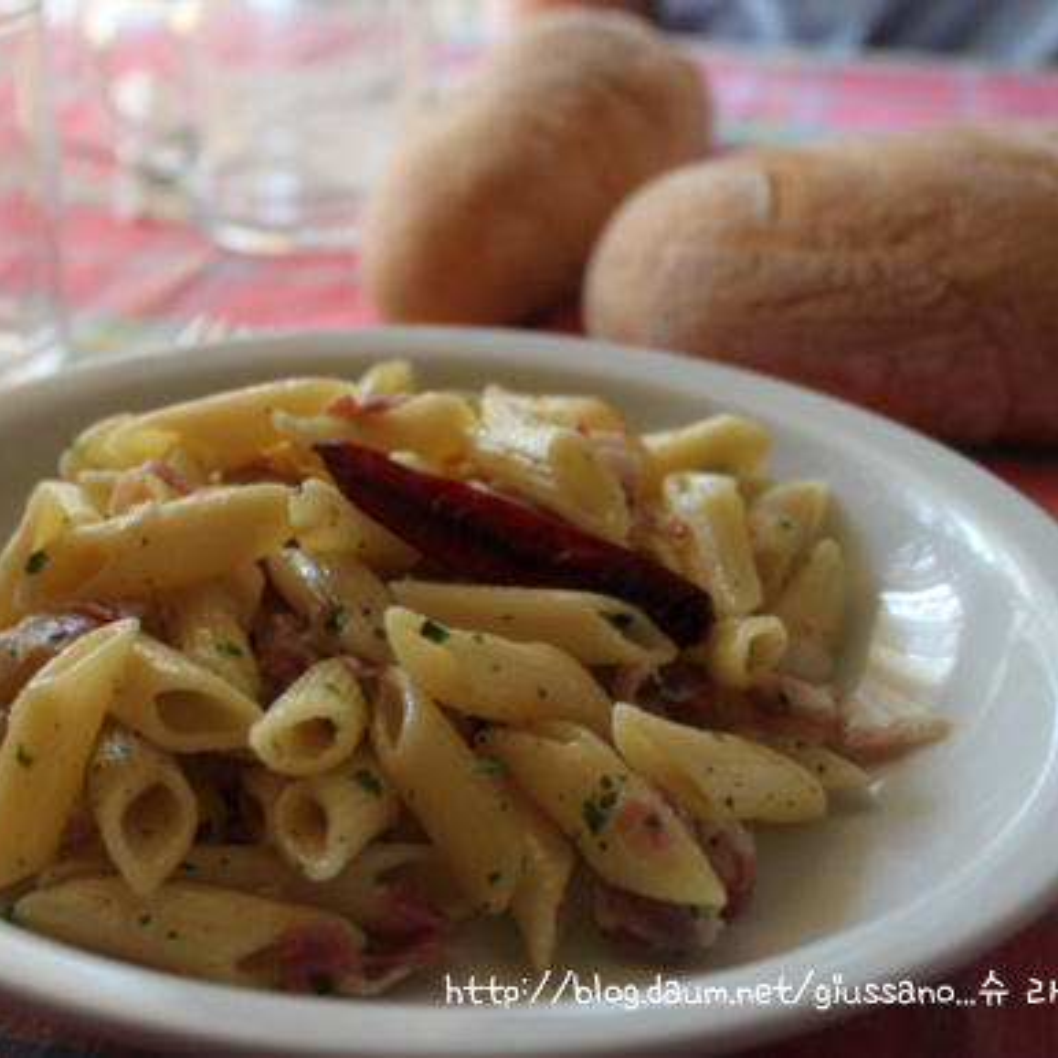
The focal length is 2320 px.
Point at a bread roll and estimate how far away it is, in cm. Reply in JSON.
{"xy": [527, 168], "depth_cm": 56.6}
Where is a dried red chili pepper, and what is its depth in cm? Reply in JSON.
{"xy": [511, 538], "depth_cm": 39.5}
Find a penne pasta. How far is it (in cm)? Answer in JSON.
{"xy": [382, 681], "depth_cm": 37.8}
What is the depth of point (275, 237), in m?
0.643
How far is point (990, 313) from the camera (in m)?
0.496
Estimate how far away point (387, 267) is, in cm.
56.4
